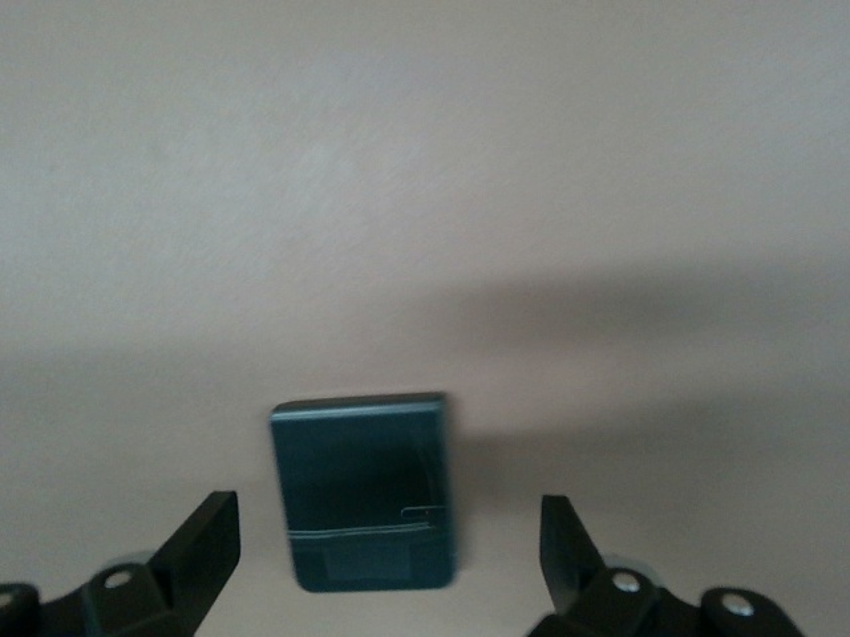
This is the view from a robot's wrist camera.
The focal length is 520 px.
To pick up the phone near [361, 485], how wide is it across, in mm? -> About 71 mm.
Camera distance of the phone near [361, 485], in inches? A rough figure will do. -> About 8 in.
